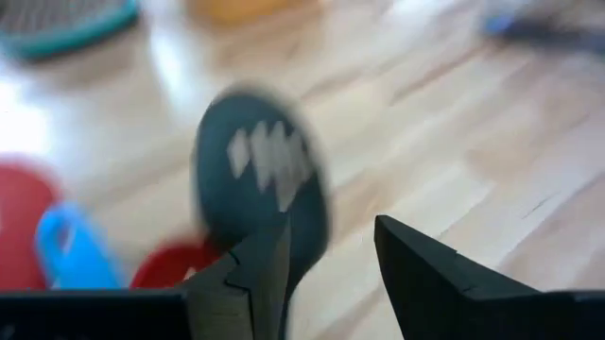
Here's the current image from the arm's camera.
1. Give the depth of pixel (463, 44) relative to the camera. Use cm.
~38.7 cm
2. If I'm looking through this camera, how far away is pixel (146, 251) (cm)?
~26.2 cm
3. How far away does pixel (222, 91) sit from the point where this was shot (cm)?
~33.2 cm
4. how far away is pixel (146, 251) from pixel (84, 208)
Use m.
~0.072 m
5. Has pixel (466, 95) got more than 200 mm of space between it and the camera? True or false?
True
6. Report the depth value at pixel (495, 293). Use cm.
~5.5 cm
